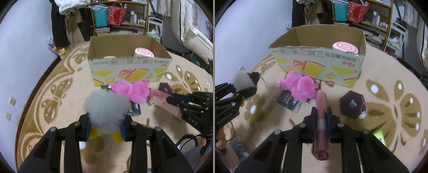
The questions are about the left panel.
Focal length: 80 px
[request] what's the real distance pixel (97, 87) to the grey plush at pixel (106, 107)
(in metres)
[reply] My estimate is 0.185 m.
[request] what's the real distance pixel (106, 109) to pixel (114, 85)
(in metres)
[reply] My estimate is 0.152 m.
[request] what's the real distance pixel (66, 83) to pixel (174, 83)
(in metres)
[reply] My estimate is 0.441 m.
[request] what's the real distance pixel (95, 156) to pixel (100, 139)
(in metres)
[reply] My estimate is 0.050 m.
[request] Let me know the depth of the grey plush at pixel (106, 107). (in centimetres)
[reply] Looks like 8.2 cm.
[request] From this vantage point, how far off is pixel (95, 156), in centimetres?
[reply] The depth is 14.8 cm.
